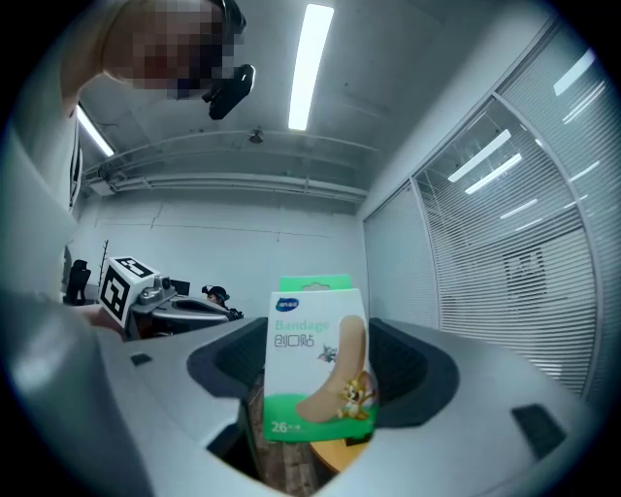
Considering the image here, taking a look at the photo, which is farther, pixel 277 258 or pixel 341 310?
pixel 277 258

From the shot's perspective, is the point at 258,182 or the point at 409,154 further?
the point at 258,182

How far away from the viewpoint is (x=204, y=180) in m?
1.760

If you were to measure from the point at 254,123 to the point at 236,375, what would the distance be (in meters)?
2.662

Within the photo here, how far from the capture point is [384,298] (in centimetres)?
154.4

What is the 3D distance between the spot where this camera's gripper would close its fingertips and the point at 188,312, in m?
0.163

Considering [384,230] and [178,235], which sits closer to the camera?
[384,230]

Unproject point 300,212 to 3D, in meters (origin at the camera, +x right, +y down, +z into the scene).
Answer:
(-0.209, -0.564, 2.286)

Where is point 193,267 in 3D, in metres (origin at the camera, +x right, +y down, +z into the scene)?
(-1.819, 0.303, 1.850)

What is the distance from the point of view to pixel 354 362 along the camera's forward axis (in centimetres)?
7.8

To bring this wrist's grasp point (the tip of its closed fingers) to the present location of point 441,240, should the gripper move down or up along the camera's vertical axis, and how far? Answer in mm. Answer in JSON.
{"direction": "up", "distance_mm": 108}

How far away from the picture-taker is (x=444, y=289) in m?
0.836

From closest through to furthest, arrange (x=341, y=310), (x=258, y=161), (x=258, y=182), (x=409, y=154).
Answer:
(x=341, y=310) < (x=409, y=154) < (x=258, y=182) < (x=258, y=161)

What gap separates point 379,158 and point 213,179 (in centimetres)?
232.3

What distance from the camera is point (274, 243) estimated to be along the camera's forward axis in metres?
2.111

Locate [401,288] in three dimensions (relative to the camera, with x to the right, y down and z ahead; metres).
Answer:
(0.877, 0.413, 1.308)

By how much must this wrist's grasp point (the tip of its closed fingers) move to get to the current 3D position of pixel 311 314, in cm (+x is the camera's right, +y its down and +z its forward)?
(0.6, -0.6, -1.0)

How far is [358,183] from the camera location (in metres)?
2.279

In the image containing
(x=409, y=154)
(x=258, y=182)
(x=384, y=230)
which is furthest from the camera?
(x=258, y=182)

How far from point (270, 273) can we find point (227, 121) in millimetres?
2406

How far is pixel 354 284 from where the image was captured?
6.897 ft

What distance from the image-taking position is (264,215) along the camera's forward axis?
2201 mm

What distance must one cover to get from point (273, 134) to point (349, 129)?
1145 millimetres

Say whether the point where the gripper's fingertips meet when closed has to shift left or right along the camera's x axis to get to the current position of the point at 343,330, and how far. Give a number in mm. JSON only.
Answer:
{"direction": "right", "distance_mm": 28}

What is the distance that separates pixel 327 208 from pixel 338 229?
40.6 cm

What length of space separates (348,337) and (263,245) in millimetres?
2135

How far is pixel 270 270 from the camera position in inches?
78.87
